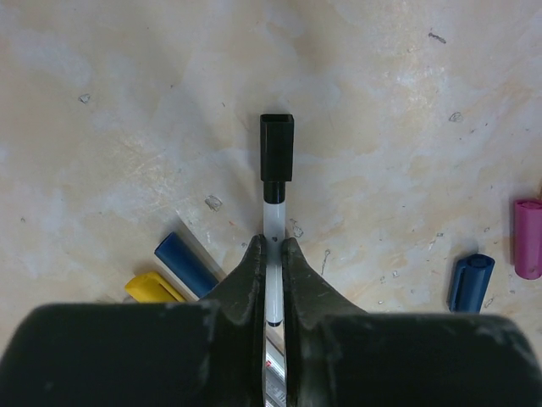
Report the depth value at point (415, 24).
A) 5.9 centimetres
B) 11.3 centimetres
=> B
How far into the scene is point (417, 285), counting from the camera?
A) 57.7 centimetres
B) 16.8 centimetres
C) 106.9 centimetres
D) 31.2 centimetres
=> B
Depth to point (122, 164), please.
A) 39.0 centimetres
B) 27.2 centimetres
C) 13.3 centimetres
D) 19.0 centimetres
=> C
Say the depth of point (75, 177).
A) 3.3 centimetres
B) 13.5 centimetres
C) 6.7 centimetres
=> B
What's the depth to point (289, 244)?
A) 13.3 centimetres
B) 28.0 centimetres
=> A
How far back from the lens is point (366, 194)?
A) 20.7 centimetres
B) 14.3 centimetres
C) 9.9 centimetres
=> B
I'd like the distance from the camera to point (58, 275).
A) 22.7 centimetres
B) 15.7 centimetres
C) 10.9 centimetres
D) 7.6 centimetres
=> B
